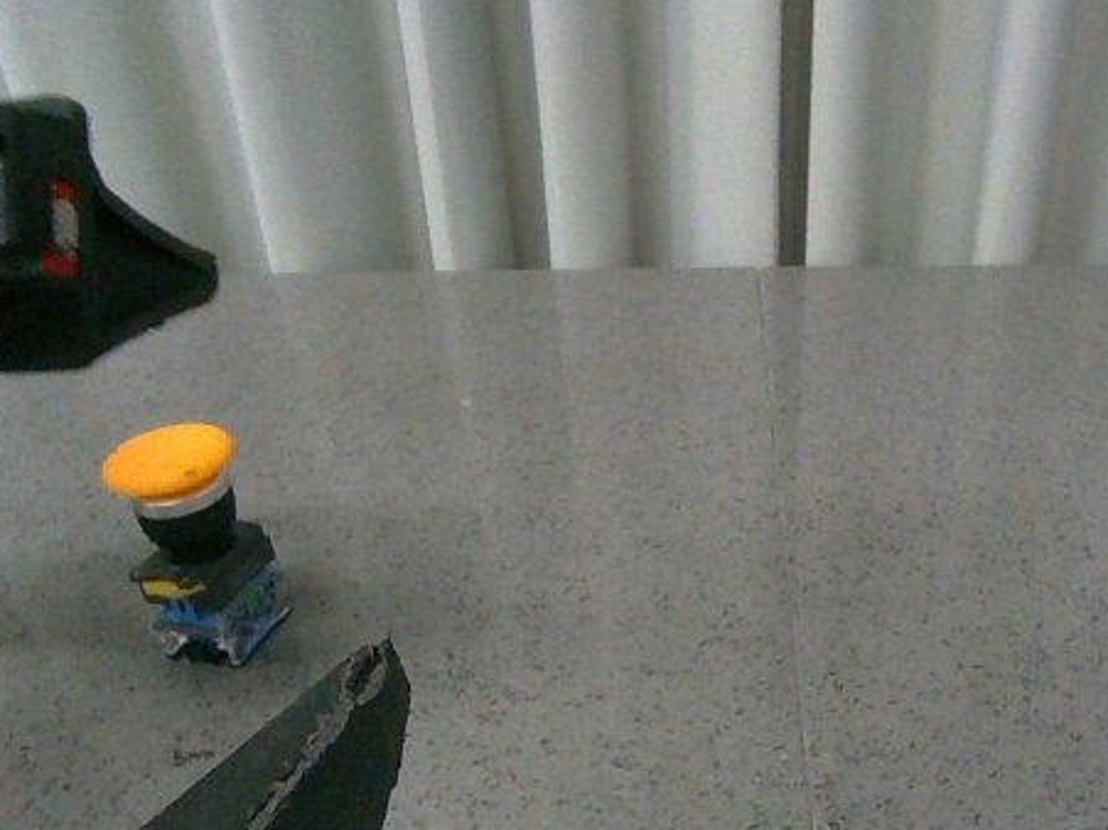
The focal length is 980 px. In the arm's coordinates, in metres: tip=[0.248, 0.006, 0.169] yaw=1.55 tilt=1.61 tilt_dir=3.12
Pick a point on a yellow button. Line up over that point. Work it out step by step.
Yellow button: pixel (187, 543)
Going straight down, the gripper lands: below the image
Error right in the image ≈ -0.172 m
Error up in the image ≈ 0.181 m
Image right, in the arm's axes = (cos(yaw), sin(yaw)) = (cos(1.55), sin(1.55)) = (0.021, 1.000)
Image up, in the arm's axes = (-sin(yaw), cos(yaw)) = (-1.000, 0.021)
Move = error right × image right + error up × image up = -0.172 × (0.021, 1.000) + 0.181 × (-1.000, 0.021) = (-0.185, -0.168) m
Target = tip + move = (0.248, 0.006) + (-0.185, -0.168) = (0.063, -0.162) m
Length of the move = √((-0.185)² + (-0.168)²) = 0.250 m
Lined up before moving (within 0.02 m)? 0.250 ≥ 0.02, so no
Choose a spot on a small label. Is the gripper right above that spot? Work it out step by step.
Small label: pixel (62, 219)
Going straight down, the gripper lands: below the image
Error right in the image ≈ -0.173 m
Error up in the image ≈ 0.173 m
Image right, in the arm's axes = (cos(yaw), sin(yaw)) = (cos(1.55), sin(1.55)) = (0.021, 1.000)
Image up, in the arm's axes = (-sin(yaw), cos(yaw)) = (-1.000, 0.021)
Move = error right × image right + error up × image up = -0.173 × (0.021, 1.000) + 0.173 × (-1.000, 0.021) = (-0.177, -0.169) m
Target = tip + move = (0.248, 0.006) + (-0.177, -0.169) = (0.071, -0.163) m
Length of the move = √((-0.177)² + (-0.169)²) = 0.245 m
Lined up (within 0.02 m)? 0.245 ≥ 0.02, so no
